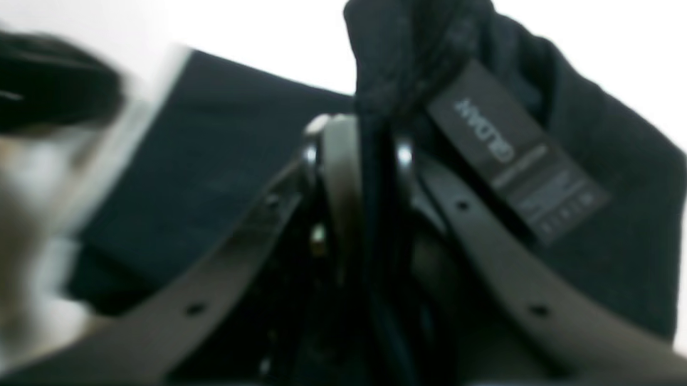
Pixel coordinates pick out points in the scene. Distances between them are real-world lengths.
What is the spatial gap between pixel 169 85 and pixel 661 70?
0.31 metres

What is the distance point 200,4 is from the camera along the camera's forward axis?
0.23 metres

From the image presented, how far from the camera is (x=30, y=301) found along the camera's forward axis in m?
0.19

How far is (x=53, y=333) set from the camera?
19.0cm

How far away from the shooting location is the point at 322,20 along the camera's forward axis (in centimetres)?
23.5

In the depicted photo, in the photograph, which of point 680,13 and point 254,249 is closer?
point 254,249

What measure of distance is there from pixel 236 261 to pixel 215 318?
1.5 cm

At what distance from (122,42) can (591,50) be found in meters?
0.29

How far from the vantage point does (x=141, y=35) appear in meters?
0.23

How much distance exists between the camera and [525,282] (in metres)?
0.06

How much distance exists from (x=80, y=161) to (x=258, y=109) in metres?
0.10

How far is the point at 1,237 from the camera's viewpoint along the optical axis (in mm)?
198

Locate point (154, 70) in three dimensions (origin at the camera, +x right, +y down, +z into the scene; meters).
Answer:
(-0.105, -0.069, 0.222)

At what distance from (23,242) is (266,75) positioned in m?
0.14

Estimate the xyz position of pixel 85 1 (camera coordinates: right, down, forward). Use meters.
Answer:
(-0.149, -0.111, 0.230)

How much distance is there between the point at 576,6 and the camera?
0.818 ft

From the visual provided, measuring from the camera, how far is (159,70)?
0.22 m

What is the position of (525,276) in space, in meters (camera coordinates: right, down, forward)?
(0.029, 0.013, 0.061)

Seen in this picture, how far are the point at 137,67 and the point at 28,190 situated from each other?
0.270 feet
